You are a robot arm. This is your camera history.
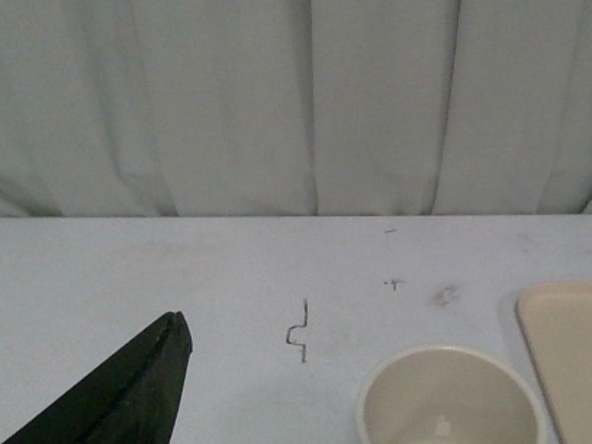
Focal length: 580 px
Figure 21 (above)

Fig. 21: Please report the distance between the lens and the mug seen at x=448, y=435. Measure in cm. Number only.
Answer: 37.3
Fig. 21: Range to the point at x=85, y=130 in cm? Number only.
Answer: 54.4
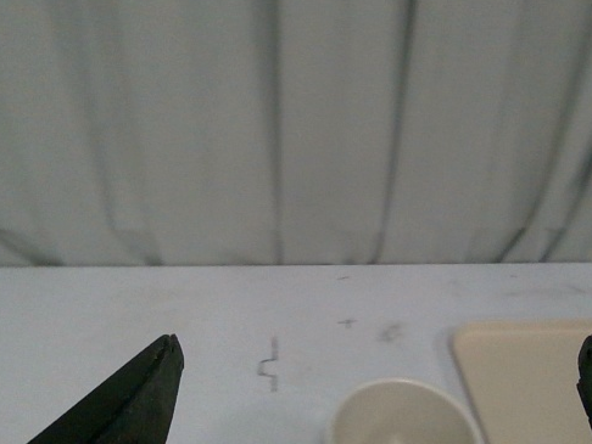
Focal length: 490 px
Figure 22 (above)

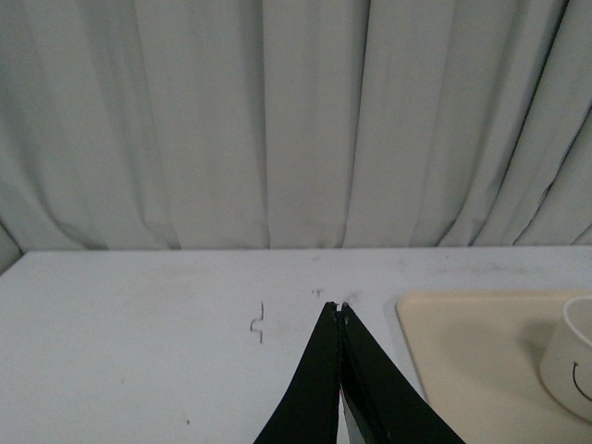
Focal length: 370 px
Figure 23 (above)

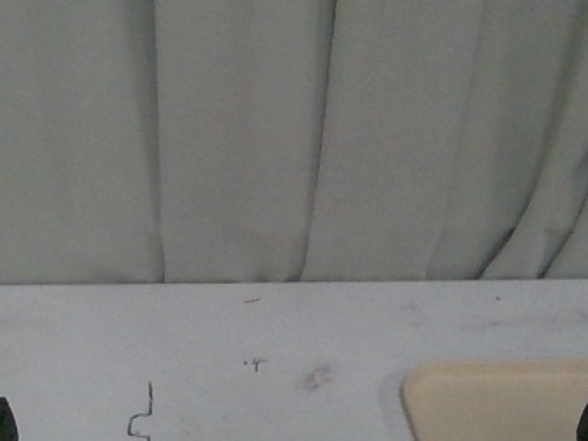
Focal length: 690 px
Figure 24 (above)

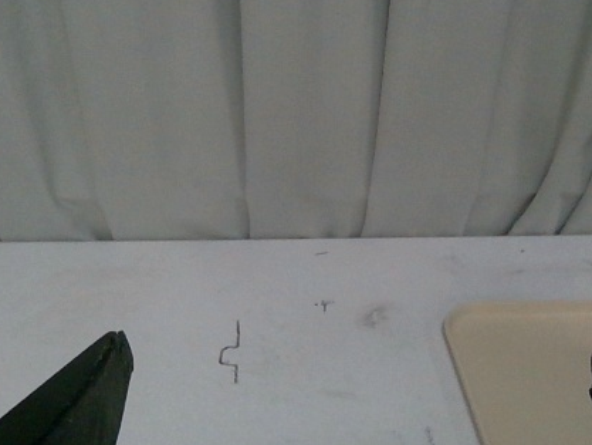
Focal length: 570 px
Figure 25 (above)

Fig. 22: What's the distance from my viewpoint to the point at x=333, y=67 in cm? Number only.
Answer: 45.0
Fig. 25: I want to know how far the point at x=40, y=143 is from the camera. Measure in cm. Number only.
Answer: 52.1
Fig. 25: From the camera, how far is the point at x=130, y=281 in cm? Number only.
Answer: 54.6
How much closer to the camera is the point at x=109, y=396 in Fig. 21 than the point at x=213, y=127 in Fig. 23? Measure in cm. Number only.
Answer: 39.1
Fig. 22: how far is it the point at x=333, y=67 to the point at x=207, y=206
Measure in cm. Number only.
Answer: 20.3
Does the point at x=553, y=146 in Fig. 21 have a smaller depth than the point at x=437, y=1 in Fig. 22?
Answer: no
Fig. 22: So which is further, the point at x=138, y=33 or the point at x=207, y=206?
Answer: point at x=207, y=206
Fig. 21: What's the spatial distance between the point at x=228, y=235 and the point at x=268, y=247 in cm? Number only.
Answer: 4.8
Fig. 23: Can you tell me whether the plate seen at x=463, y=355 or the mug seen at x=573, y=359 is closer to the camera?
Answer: mug
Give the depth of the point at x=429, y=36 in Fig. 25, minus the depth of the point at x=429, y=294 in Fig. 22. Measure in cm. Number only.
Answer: -9.3
